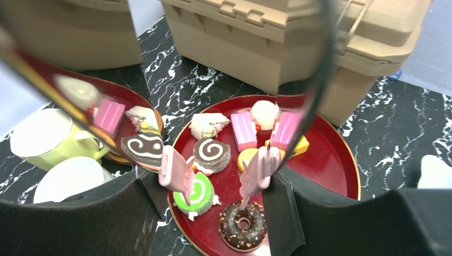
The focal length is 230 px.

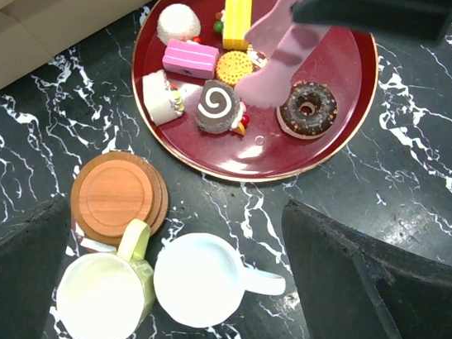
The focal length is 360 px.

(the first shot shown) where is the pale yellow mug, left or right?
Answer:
left
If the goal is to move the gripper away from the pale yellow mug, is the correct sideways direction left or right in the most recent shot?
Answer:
right
